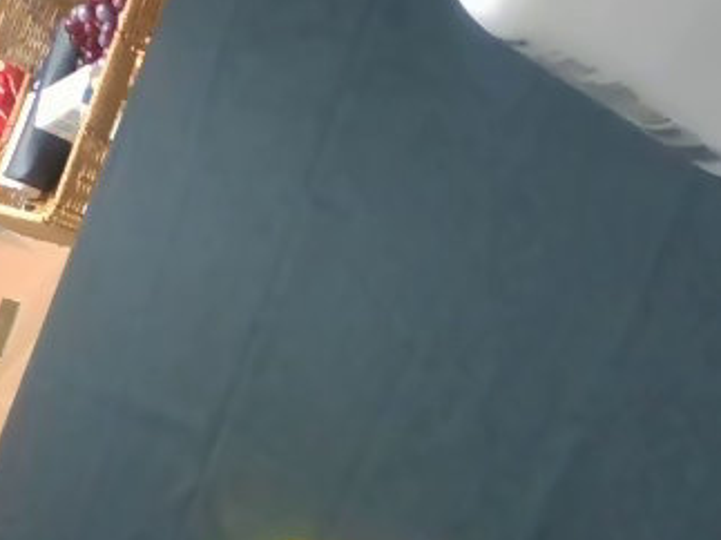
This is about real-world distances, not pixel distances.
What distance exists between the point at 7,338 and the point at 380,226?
6.025ft

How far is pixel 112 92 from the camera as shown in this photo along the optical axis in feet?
3.833

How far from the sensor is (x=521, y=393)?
456mm

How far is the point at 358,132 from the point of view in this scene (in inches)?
23.16

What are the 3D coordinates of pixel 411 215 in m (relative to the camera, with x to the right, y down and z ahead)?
(0.020, -0.021, 0.537)

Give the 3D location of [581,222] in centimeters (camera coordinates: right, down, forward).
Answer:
(7.5, -1.6, 46.7)

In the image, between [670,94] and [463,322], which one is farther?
[463,322]

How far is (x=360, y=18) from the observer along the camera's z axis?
622mm

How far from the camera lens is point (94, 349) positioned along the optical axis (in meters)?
0.689

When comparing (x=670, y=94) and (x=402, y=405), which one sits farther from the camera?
(x=402, y=405)

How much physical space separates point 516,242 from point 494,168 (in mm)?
38

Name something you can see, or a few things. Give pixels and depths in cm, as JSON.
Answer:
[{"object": "white-capped bottle", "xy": [619, 5], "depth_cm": 34.5}, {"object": "wicker basket", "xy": [47, 101], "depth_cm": 134.6}]

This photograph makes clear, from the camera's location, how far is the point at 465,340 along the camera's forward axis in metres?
0.486

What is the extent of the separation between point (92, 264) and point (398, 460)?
293 mm

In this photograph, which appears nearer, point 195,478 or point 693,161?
point 693,161

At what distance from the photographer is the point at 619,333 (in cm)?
43.5

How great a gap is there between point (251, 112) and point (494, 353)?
0.786 feet

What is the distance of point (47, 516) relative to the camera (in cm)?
66.2
